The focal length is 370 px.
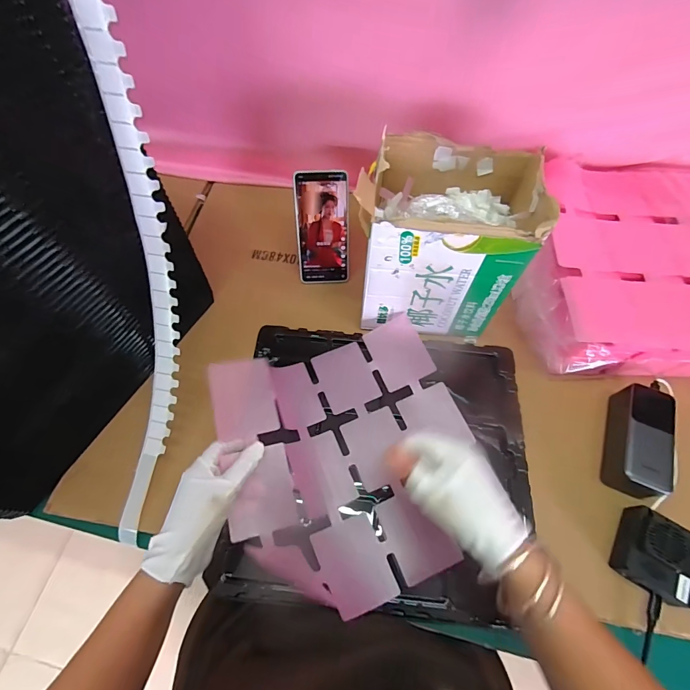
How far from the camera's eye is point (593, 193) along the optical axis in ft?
1.757

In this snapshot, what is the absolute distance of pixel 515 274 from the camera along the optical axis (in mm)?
432

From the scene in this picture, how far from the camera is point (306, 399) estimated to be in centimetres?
49.6

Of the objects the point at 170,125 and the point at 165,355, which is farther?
the point at 170,125

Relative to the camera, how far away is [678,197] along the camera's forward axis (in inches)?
20.68

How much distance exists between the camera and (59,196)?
0.328 metres

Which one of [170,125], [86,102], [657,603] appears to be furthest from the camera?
[170,125]

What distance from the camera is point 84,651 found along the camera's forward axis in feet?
1.018

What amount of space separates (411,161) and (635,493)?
19.29 inches

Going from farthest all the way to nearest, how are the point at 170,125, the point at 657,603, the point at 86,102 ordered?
the point at 170,125 > the point at 657,603 > the point at 86,102

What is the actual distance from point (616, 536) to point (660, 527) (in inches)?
2.00

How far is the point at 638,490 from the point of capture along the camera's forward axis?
0.456 m

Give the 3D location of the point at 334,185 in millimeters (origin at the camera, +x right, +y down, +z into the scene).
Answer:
(-15, -226, 527)

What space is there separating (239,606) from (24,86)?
54.7 centimetres

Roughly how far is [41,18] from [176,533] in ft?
1.343

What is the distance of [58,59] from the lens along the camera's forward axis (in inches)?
10.75

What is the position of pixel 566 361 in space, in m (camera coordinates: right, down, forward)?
(0.293, 0.022, 0.493)

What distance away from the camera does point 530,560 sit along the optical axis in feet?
1.006

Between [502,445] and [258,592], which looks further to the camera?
[502,445]

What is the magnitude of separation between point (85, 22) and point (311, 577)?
0.513 metres

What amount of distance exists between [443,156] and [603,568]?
51.6 cm

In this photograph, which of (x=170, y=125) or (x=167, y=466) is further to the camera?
(x=170, y=125)

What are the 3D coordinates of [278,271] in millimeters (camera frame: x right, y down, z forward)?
(-110, -121, 615)
